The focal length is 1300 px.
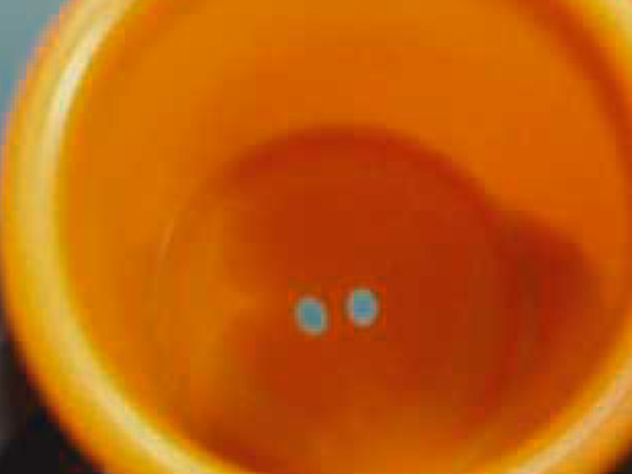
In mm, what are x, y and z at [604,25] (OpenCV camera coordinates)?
(23, -17, 104)

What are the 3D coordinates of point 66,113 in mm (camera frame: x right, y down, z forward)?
(-19, -9, 99)

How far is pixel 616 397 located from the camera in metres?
0.096

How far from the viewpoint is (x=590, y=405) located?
3.78 inches

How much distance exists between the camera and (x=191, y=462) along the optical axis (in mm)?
92

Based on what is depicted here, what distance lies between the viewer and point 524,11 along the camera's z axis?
10.9cm

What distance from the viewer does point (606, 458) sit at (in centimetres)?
9.5

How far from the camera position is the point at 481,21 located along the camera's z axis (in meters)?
0.114

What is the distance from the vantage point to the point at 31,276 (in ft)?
0.309

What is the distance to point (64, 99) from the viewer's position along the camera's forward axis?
0.325ft

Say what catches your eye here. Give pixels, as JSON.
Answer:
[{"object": "cup", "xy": [360, 209]}]
